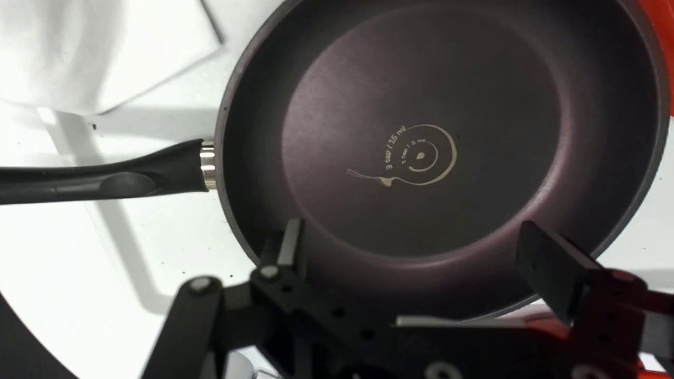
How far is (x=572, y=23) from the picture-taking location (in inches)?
10.31

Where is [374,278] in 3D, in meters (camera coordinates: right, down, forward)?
(0.034, 0.086, 0.376)

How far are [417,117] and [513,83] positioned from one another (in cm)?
7.6

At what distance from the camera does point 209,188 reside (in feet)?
0.98

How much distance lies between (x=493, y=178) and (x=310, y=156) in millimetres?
158

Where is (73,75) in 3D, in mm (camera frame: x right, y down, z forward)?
(-185, -81, 269)

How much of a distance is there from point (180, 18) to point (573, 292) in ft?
0.94

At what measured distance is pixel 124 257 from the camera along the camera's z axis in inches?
15.19

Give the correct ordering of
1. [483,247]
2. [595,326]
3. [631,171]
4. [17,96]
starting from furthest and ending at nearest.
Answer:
[483,247] > [631,171] > [17,96] > [595,326]

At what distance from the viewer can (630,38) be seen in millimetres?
247

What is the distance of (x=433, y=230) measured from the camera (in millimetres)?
358

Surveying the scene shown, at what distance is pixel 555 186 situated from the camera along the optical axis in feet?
1.09

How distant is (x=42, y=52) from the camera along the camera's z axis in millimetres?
240

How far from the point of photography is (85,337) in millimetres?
479

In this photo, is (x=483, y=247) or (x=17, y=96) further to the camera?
(x=483, y=247)

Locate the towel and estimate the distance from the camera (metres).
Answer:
(105, 47), 0.276 metres

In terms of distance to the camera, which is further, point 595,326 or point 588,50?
point 588,50

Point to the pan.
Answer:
(421, 95)
